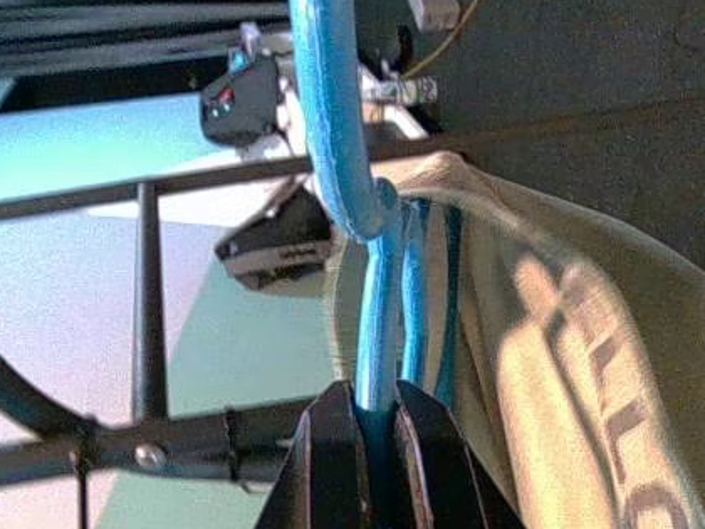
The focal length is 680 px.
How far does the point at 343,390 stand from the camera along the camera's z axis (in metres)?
0.096

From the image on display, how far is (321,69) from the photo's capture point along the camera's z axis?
70 mm

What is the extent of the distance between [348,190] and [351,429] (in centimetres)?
3.2

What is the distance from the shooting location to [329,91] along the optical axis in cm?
7.0

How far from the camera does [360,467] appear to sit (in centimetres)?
8.0

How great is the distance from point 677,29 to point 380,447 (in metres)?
1.124

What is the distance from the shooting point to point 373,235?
83 mm

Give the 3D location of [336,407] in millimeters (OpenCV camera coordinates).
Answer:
(-2, 19, 91)

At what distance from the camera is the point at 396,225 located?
88 mm

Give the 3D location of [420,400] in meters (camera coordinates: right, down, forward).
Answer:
(0.009, 0.018, 0.091)

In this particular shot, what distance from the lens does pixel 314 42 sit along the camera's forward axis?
72 mm

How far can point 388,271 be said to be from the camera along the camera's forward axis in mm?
90

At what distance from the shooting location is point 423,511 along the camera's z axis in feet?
0.243

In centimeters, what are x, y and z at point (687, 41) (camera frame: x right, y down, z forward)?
(49.2, -32.8, 102.6)
